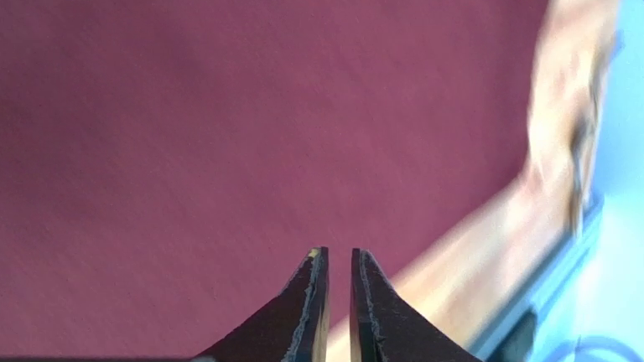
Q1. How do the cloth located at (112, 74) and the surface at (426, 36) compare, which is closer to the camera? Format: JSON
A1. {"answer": "cloth located at (112, 74)"}

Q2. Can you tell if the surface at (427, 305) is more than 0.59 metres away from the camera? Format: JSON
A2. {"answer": false}

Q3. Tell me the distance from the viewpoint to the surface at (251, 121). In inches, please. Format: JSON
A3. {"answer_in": 9.0}

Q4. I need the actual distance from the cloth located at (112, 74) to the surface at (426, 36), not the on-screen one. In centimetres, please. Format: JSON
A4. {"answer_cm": 18.1}

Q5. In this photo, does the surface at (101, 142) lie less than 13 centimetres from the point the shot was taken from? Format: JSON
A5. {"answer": false}

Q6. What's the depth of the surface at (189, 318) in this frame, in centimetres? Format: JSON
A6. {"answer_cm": 23.3}

